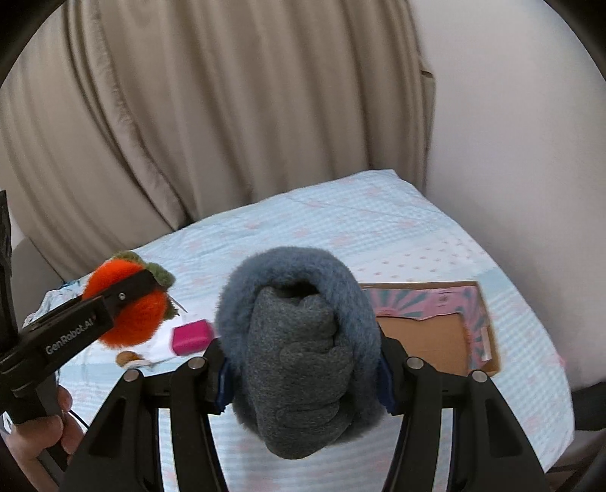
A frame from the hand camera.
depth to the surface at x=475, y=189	23 inches
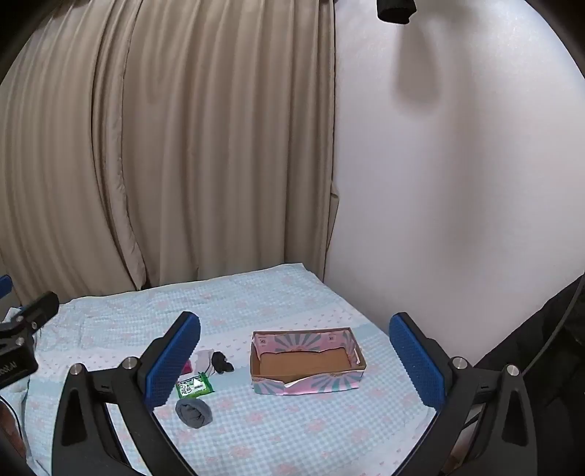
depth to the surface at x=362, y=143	35 inches
